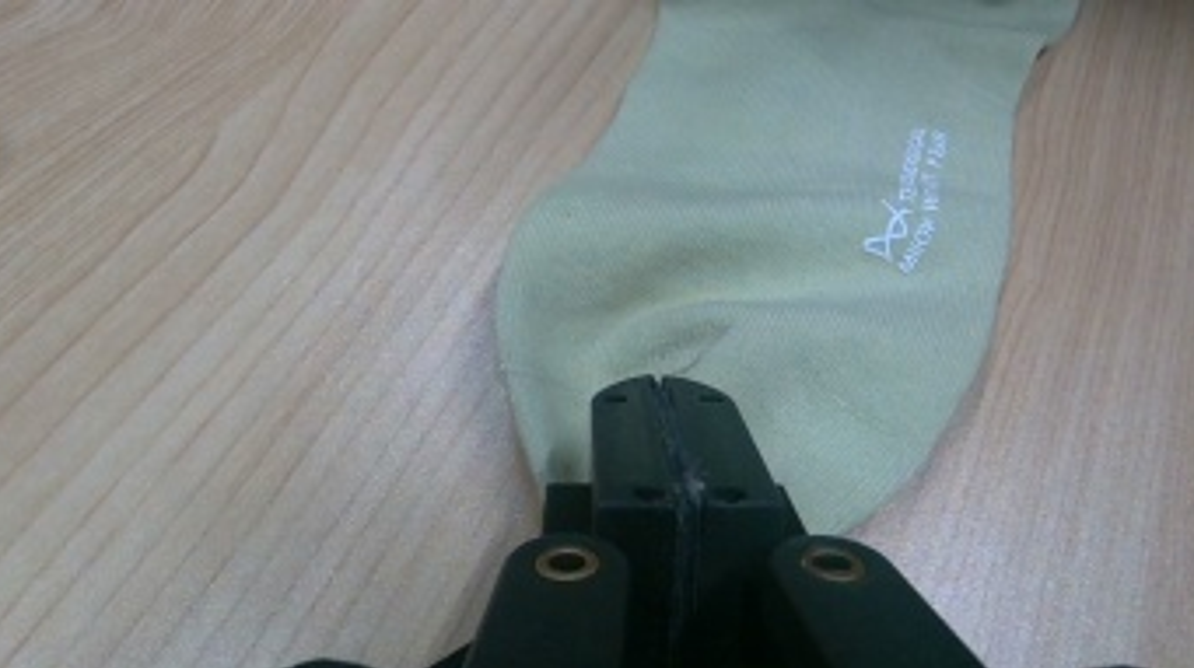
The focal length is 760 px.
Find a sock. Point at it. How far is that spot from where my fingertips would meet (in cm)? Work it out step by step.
Where the fingertips would meet: at (649, 470), depth ~ 11.4 cm
Sock: at (761, 253), depth ~ 12.2 cm
Ahead = object depth - fingertip depth = 12.2 - 11.4 = 0.8 cm
Right of the fingertips ~ 1.9 cm
Down from the fingertips ~ -3.4 cm
Distance = sqrt(ahead**2 + right**2 + down**2) = sqrt(0.8**2 + 1.9**2 + (-3.4)**2) = 4.0 cm
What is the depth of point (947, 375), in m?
0.12
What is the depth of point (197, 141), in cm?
14.8
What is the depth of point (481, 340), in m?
0.12
